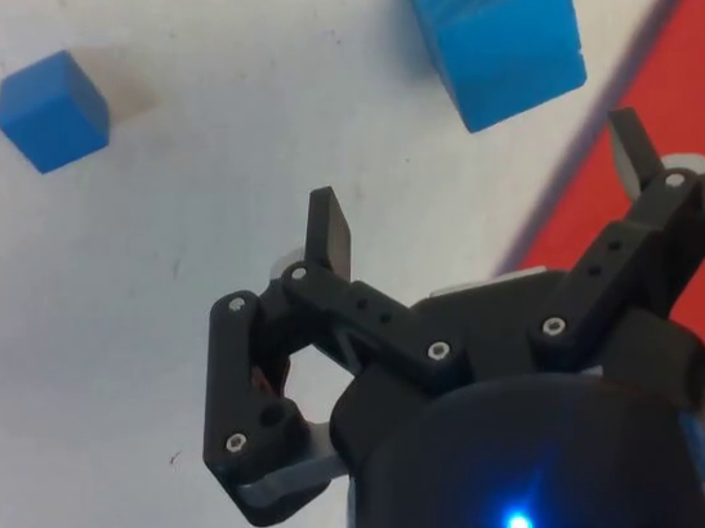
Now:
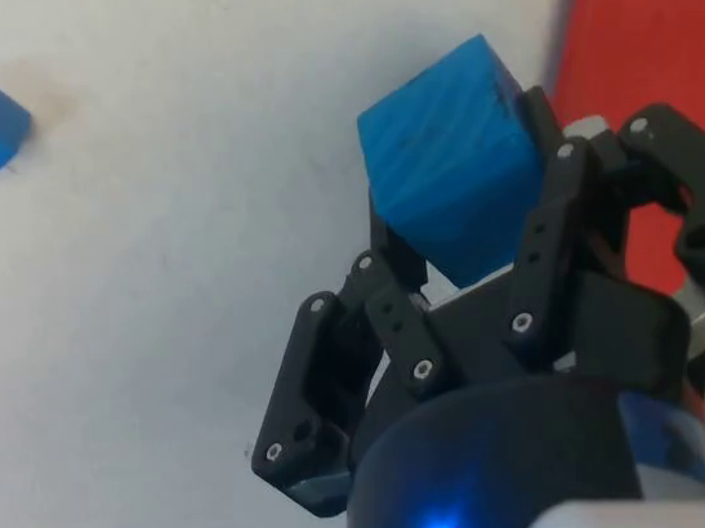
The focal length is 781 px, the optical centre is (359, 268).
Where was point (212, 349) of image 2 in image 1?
[183, 353]
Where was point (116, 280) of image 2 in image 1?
[116, 276]
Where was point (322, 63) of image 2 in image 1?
[402, 104]
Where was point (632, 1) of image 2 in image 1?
[657, 101]
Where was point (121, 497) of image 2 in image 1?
[16, 501]
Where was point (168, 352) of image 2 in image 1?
[137, 353]
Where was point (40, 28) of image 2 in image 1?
[153, 22]
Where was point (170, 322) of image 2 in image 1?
[153, 323]
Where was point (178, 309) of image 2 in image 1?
[167, 311]
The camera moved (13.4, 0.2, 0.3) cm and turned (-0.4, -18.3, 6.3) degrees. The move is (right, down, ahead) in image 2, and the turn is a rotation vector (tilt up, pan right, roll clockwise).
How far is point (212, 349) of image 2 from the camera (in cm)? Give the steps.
Same point in image 1: (183, 353)
Lens distortion: small
Without the rotation = (183, 353) rotated by (0.4, 18.3, -6.3) degrees = (445, 351)
Disparity in x = 445 − 212 = 233 px
Pixels from centre = 445 − 359 = 86 px
Depth = (focal length × move right − pixels from centre × move ahead) ÷ disparity = (781 × 13.4 − 86 × 0.3) ÷ 233 = (10465.4 − 25.8) ÷ 233 = 10439.6 ÷ 233 = 44.8 cm
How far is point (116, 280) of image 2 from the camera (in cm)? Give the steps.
Same point in image 1: (116, 276)
Lens distortion: small
Without the rotation = (116, 276) rotated by (0.4, 18.3, -6.3) degrees = (374, 282)
Disparity in x = 374 − 116 = 258 px
Pixels from centre = 374 − 359 = 15 px
Depth = (focal length × move right − pixels from centre × move ahead) ÷ disparity = (781 × 13.4 − 15 × 0.3) ÷ 258 = (10465.4 − 4.5) ÷ 258 = 10460.9 ÷ 258 = 40.5 cm
